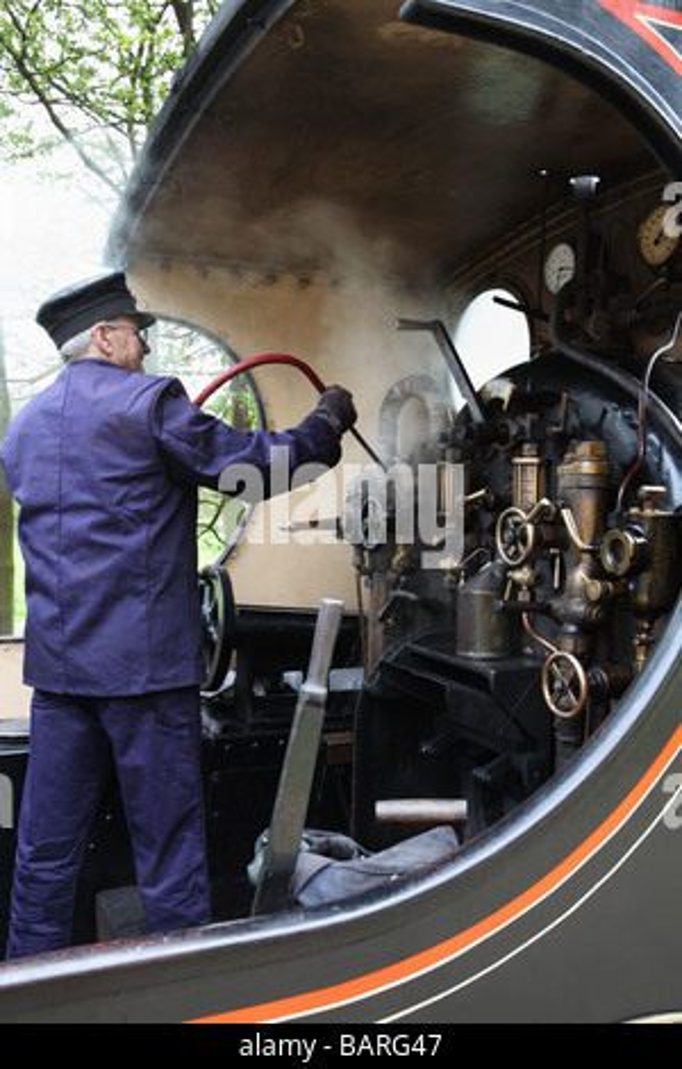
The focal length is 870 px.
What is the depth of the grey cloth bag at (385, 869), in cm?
168.4
